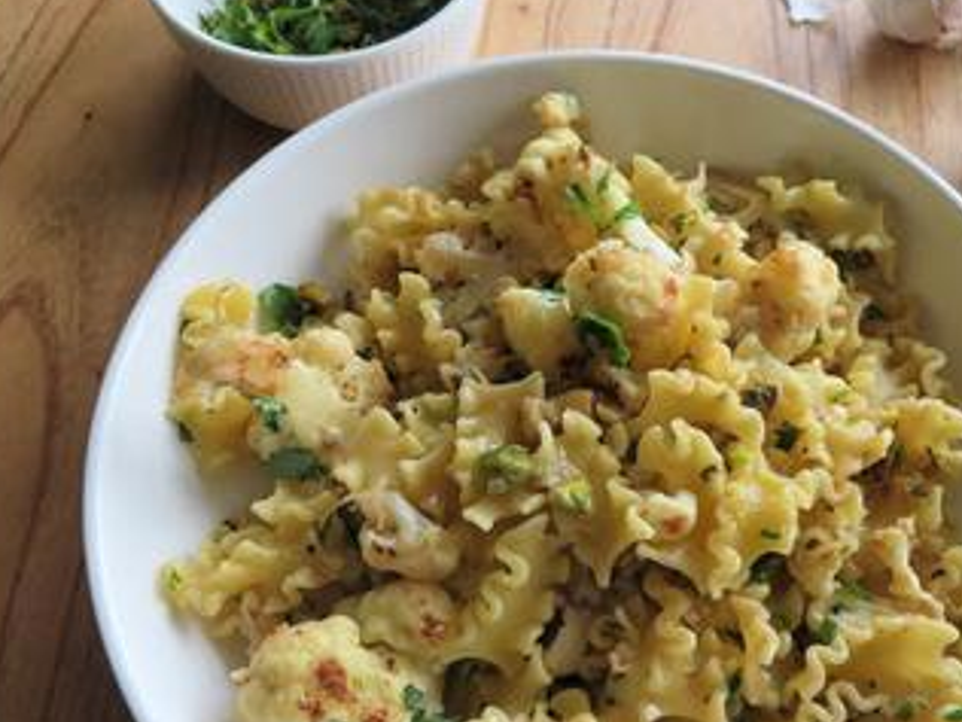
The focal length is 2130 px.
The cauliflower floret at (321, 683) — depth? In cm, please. 51.7 centimeters
